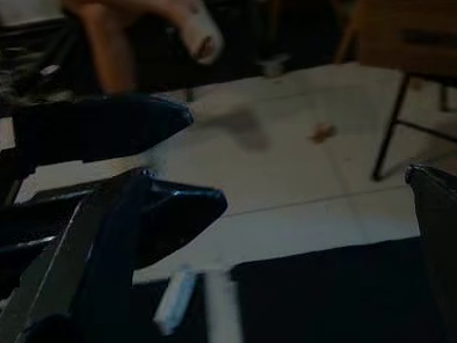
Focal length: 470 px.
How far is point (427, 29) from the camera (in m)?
0.902
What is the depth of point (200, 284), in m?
1.045
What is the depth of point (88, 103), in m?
0.177
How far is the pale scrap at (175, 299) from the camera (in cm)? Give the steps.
True size ≈ 14.3 cm
Edges: (161, 332), (189, 270)
Apparent size = √((189 - 161)² + (332 - 270)²) = 68 px
Distance = focal length × true size / apparent size = 470 × 14.3 / 68 = 98.8 cm
